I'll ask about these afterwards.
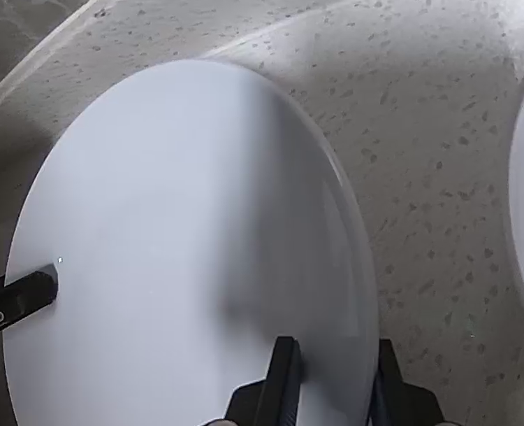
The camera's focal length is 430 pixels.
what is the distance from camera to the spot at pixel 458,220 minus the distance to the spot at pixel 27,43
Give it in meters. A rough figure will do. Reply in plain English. That's about -0.11m.
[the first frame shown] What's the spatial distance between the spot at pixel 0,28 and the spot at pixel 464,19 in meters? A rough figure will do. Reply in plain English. About 0.27m, straight-line.
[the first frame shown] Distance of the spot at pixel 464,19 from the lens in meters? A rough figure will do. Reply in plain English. About 0.15m from the camera.
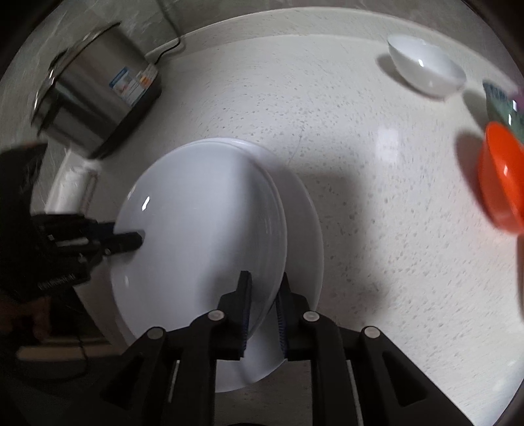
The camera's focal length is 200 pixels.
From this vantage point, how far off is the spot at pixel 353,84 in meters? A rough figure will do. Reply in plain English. Approximately 0.17m.
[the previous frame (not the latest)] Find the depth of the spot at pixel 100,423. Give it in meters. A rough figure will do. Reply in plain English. Its depth is about 0.18m.
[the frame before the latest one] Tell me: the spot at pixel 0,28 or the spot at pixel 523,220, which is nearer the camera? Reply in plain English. The nearer one is the spot at pixel 523,220.
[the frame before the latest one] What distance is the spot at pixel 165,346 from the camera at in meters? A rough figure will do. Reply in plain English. That's 0.18m.
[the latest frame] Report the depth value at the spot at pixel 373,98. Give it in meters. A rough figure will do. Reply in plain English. Somewhere near 0.16m.
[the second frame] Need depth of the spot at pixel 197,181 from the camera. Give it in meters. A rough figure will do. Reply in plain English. Somewhere near 0.16m.
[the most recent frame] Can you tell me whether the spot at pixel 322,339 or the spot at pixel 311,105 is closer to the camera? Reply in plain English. The spot at pixel 322,339, by the look of it.
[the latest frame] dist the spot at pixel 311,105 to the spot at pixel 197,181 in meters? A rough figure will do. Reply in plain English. approx 0.14m
